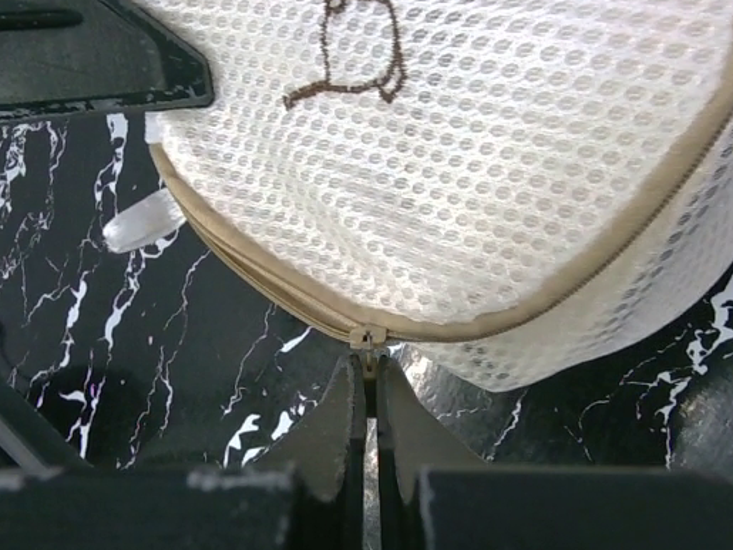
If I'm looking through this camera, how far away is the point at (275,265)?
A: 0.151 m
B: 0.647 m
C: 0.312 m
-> A: 0.151 m
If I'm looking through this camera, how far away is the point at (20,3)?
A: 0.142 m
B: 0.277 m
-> A: 0.142 m
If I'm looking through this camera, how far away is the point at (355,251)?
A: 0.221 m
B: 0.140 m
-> B: 0.140 m
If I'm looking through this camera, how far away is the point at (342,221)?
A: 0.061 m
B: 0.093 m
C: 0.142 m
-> C: 0.142 m
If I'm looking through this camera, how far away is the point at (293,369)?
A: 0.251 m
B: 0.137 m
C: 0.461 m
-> A: 0.251 m
